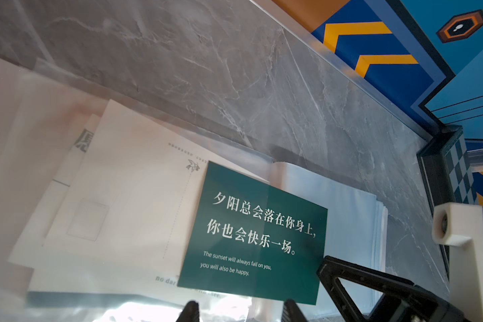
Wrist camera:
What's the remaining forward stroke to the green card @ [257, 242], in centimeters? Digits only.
9.5

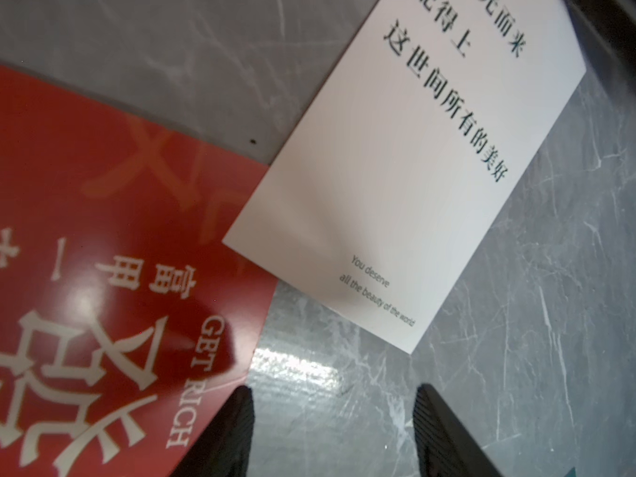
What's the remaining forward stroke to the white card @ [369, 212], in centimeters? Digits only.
3.9

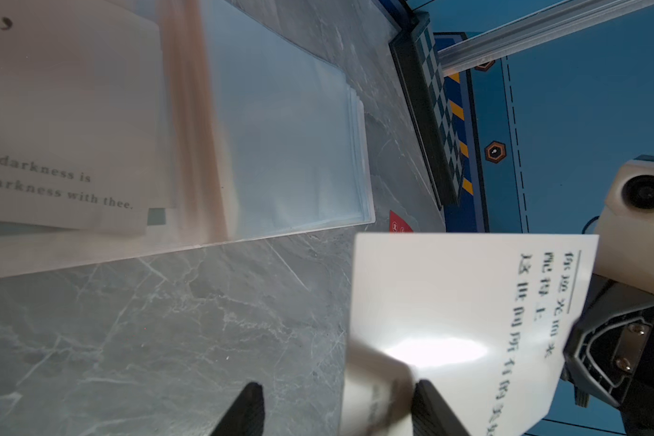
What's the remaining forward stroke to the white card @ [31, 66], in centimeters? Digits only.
7.3

